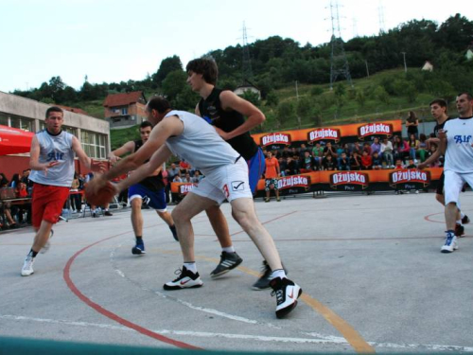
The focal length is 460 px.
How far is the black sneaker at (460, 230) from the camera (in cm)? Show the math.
Opposite edges: (459, 223), (459, 237)
Physical size parallel to the image plane ~ 19.0 cm
Apparent size = 237 - 223 = 14 px
Depth = focal length * physical size / apparent size = 460 * 19.0 / 14 = 624.3 cm
